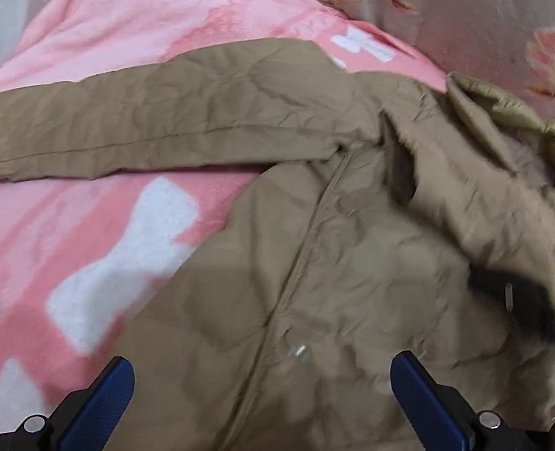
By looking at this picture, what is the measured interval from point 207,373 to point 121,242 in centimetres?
9.3

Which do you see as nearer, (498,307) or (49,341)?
(49,341)

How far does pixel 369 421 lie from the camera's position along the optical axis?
0.12 metres

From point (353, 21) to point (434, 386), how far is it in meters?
0.55

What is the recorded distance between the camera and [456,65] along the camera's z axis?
42.6 centimetres

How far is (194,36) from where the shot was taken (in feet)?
1.00

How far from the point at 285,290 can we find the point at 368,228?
2.70 inches

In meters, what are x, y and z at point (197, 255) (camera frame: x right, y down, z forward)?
(-0.038, 0.014, 0.147)

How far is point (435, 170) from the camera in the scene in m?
0.23

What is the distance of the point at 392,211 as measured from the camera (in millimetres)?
196

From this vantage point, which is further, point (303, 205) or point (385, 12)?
point (385, 12)

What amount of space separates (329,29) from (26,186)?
0.43 m

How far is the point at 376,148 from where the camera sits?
0.23m

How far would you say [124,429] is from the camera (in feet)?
0.31

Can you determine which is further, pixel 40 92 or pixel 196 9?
pixel 196 9

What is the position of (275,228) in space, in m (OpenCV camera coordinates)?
(-0.001, 0.001, 0.169)

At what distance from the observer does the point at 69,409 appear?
6.2 centimetres

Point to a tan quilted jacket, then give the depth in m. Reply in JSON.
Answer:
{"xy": [353, 300], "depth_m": 0.155}
